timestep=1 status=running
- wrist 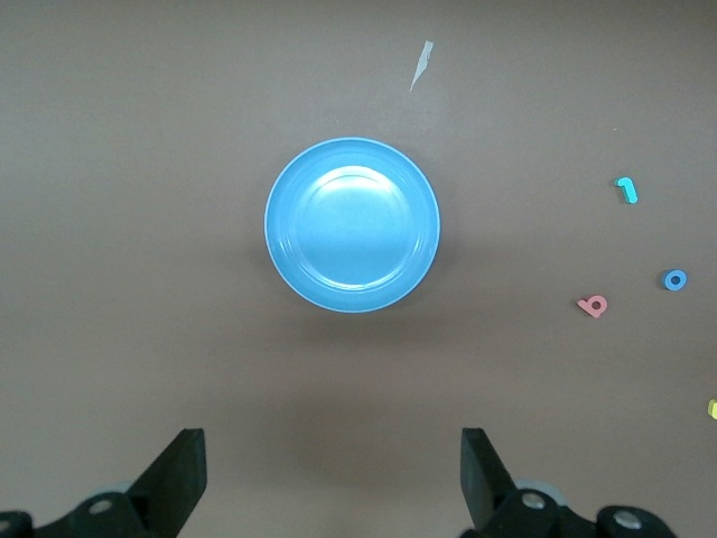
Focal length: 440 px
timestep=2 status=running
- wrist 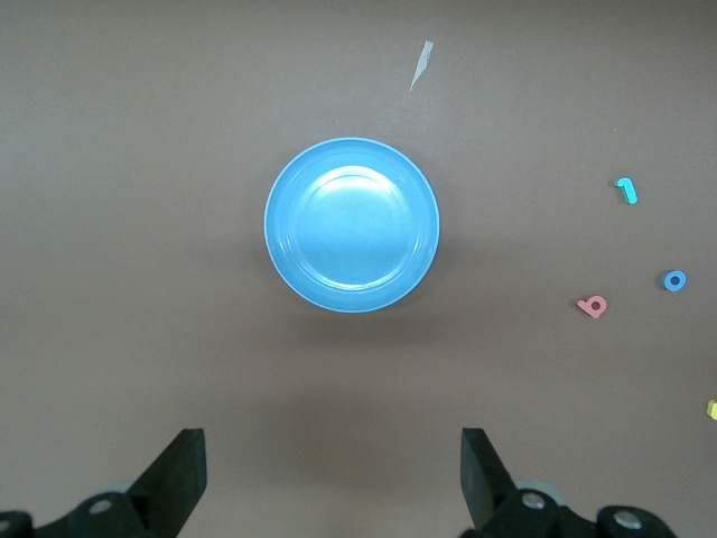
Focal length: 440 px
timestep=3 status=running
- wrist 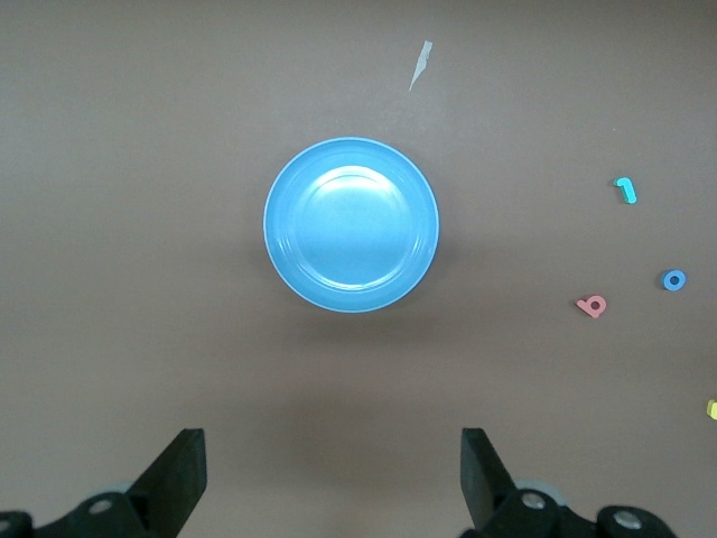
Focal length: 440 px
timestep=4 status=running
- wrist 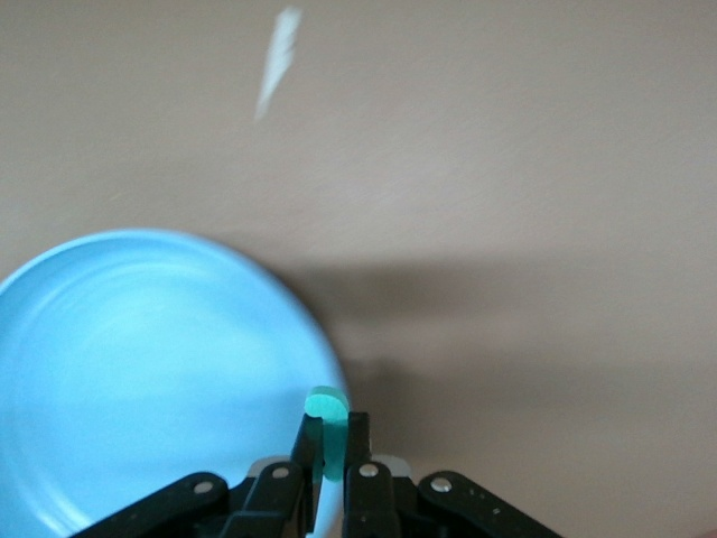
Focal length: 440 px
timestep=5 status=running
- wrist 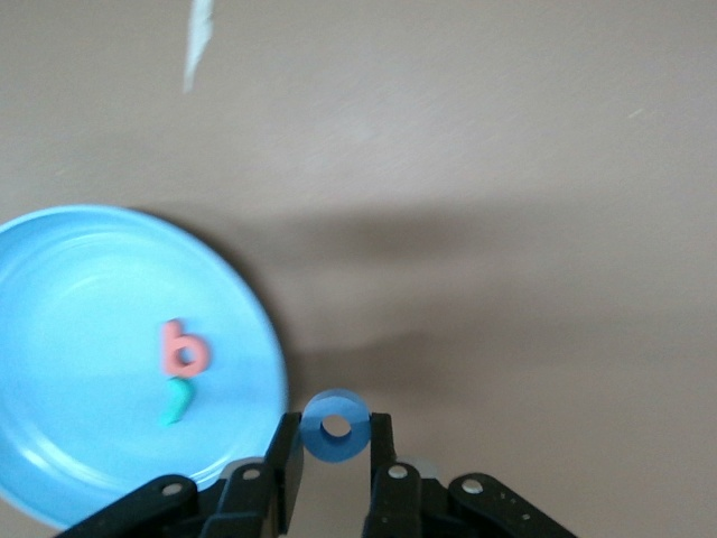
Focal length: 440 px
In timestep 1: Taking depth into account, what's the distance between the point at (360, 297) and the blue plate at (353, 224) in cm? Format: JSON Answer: {"answer_cm": 8.6}
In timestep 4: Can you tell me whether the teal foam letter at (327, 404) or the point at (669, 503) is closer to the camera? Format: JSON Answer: {"answer": "teal foam letter at (327, 404)"}
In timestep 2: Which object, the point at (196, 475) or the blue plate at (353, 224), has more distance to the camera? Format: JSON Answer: {"answer": "blue plate at (353, 224)"}
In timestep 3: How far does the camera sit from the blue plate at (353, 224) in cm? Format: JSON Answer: {"answer_cm": 51.0}
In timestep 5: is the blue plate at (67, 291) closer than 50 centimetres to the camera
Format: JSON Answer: {"answer": true}
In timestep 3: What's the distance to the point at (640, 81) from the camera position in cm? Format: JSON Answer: {"answer_cm": 47.3}
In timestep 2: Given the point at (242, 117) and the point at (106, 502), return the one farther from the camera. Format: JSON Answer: {"answer": "point at (242, 117)"}
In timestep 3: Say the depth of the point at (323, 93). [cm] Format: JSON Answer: {"answer_cm": 48.6}
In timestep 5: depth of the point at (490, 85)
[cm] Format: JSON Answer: {"answer_cm": 22.5}
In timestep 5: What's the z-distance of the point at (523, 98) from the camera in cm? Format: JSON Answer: {"answer_cm": 22.5}
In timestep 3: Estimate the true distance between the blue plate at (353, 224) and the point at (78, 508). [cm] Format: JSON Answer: {"answer_cm": 42.6}
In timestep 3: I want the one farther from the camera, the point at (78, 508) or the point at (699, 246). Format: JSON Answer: {"answer": "point at (699, 246)"}
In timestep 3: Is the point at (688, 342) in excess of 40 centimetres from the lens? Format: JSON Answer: {"answer": true}
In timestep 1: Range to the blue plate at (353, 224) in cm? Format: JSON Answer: {"answer_cm": 51.0}
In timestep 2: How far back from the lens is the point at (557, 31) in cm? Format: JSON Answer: {"answer_cm": 46.5}
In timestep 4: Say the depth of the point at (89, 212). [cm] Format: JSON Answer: {"answer_cm": 23.0}
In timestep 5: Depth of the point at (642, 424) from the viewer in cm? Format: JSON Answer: {"answer_cm": 25.5}
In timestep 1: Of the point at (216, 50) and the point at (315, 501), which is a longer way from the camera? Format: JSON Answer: {"answer": "point at (315, 501)"}
